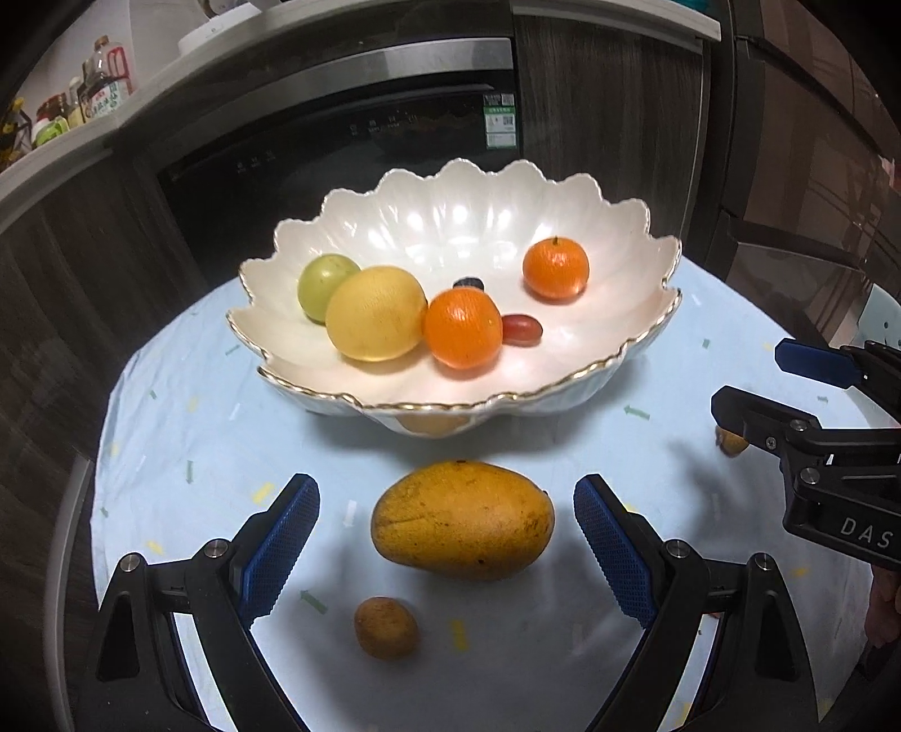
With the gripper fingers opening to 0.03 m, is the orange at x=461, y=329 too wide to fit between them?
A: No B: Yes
B
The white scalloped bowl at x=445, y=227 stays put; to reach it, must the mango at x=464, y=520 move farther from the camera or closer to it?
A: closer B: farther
B
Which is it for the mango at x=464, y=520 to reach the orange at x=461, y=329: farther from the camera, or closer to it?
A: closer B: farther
B
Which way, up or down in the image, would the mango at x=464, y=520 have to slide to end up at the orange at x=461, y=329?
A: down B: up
B
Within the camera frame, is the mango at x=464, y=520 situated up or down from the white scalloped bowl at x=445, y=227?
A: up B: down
B
